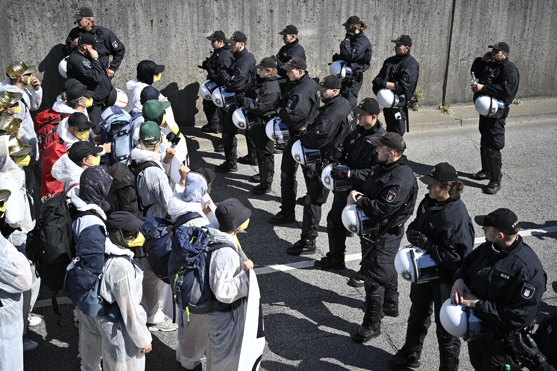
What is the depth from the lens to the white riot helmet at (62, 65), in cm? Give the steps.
Edge pixels: (68, 55), (66, 78)
Real size across the view ≈ 36.4 cm
Size in the image = √((68 - 66)² + (78 - 55)²) = 23 px
Focal length ≈ 520 px
Distance = focal length × real size / size in the image = 520 × 36.4 / 23 = 823.0 cm
